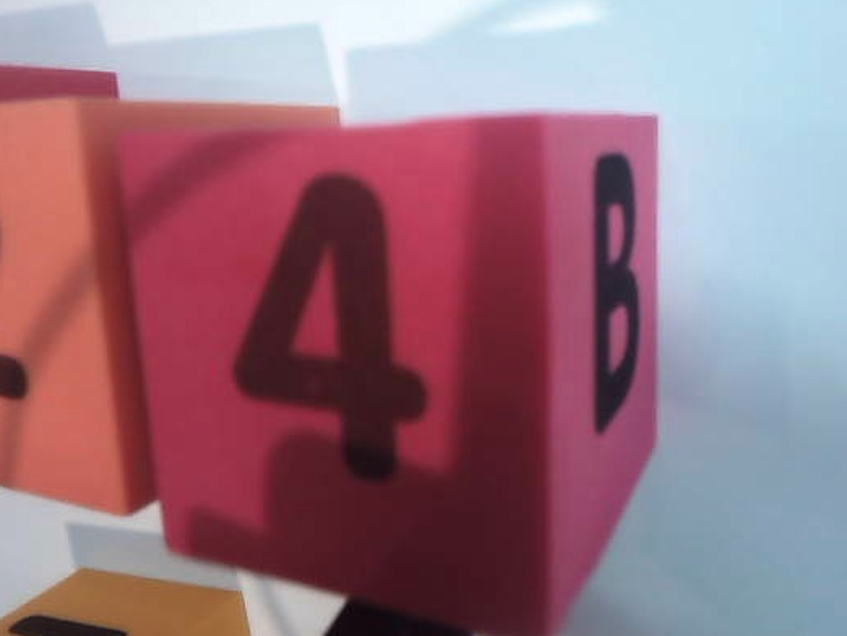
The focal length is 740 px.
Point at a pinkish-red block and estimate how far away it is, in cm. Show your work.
Location: (396, 318)
Opposite edges: (389, 125), (389, 607)
Size in the image = 607 - 125 = 482 px
Real size ≈ 4.7 cm
Depth = focal length × real size / size in the image = 740 × 4.7 / 482 = 7.2 cm
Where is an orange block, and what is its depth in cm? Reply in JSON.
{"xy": [51, 411], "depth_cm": 8.8}
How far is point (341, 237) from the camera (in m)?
0.068
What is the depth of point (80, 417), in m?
0.086
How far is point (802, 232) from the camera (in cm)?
10.0
